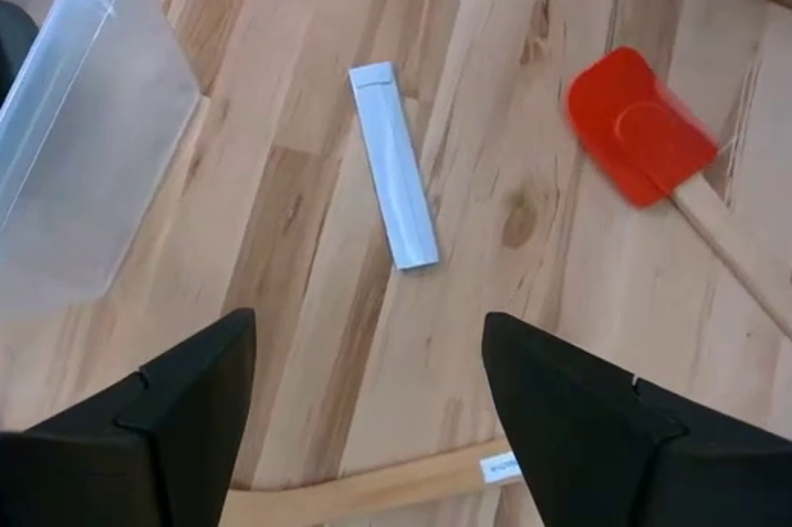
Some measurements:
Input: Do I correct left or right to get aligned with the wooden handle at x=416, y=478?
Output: right
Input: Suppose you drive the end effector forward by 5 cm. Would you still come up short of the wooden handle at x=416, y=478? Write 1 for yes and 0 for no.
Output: 1
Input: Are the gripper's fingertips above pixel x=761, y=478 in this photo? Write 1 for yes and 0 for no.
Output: 1
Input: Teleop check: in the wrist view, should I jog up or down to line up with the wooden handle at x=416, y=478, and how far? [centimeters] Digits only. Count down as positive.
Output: 15.1
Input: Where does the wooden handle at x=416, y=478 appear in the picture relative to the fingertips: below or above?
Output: below
